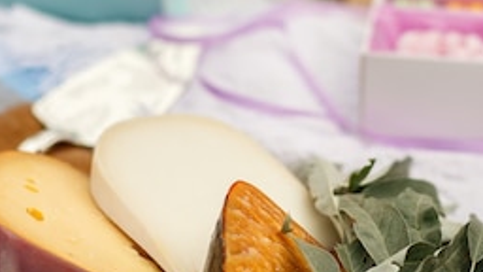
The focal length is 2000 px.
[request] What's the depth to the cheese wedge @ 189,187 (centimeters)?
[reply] 98.9
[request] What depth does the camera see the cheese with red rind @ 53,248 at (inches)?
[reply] 37.1
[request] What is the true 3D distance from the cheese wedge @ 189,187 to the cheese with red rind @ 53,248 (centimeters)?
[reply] 8.1
